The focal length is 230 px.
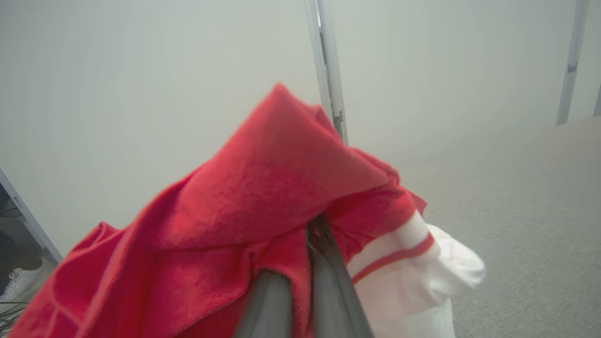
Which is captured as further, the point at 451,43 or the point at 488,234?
the point at 451,43

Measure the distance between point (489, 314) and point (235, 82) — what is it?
28.94 inches

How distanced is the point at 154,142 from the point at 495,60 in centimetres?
121.1

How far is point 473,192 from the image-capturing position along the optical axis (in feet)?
1.295

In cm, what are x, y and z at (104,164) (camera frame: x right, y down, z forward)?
(-57.8, -7.0, 66.9)

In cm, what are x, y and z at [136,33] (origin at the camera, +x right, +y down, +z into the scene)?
(-42.3, -40.2, 57.9)

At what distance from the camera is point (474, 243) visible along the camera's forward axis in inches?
11.52

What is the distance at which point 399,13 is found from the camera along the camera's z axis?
705 millimetres

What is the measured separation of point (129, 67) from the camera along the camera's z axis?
0.602 metres

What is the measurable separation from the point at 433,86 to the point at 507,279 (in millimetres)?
781

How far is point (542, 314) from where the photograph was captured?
200 mm

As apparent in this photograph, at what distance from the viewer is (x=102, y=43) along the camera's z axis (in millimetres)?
569

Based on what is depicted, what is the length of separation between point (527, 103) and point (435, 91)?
1.589 ft

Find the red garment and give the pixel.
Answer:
(263, 196)

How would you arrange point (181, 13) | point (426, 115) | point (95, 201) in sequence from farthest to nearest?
point (426, 115), point (95, 201), point (181, 13)

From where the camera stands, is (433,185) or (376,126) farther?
(376,126)

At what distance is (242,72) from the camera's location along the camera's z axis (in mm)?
672

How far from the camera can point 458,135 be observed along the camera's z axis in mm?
914
